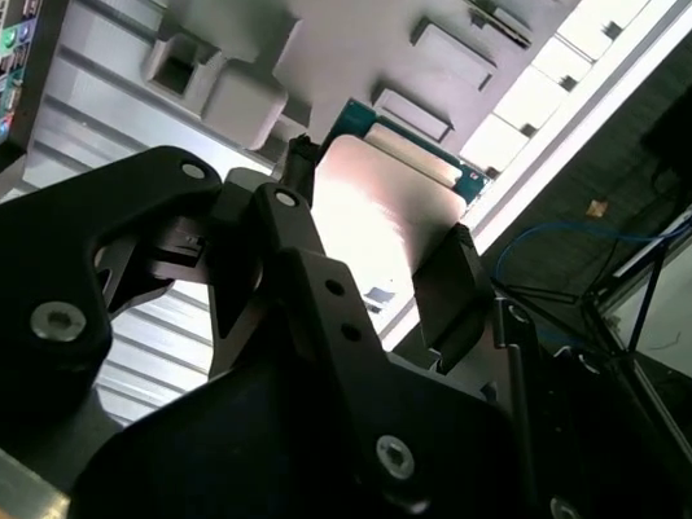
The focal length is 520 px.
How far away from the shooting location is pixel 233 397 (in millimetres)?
72

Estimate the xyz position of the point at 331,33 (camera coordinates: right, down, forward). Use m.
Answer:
(-0.009, -0.144, 0.319)

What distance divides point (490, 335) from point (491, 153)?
28.6 cm

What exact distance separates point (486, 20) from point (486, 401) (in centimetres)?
26.7

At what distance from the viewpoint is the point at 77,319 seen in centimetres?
6.6

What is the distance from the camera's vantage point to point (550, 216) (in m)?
1.352

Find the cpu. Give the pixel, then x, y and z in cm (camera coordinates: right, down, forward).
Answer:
(382,201), at (1.1, -1.7, 15.0)

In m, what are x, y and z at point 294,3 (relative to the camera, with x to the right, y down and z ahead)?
(-0.031, -0.158, 0.308)

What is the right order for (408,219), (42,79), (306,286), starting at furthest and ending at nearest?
(42,79), (408,219), (306,286)

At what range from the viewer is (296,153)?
150 mm

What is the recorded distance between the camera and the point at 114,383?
0.522 meters

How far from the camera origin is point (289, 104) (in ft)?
1.124

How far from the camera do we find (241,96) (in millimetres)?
204

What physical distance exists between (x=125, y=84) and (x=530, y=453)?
1.146ft

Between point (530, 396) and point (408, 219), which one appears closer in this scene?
point (530, 396)

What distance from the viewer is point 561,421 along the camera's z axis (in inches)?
3.56

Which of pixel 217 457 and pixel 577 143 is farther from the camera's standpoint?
pixel 577 143

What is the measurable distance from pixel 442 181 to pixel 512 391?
7.7cm
